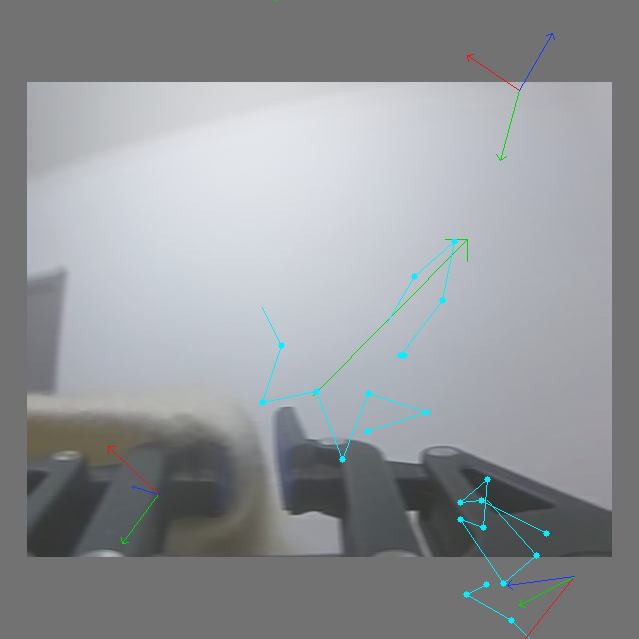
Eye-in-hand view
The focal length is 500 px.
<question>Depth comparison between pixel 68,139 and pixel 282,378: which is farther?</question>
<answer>pixel 68,139</answer>
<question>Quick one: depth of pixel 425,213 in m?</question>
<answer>1.50 meters</answer>
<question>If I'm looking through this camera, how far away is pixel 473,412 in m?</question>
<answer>1.31 meters</answer>
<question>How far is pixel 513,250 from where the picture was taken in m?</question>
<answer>1.41 meters</answer>
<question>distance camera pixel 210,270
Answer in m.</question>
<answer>1.62 meters</answer>
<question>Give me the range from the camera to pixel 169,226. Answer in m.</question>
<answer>1.71 meters</answer>
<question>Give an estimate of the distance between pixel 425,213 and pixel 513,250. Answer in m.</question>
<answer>0.29 meters</answer>
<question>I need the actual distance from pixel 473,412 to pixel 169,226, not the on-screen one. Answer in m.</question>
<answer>1.17 meters</answer>
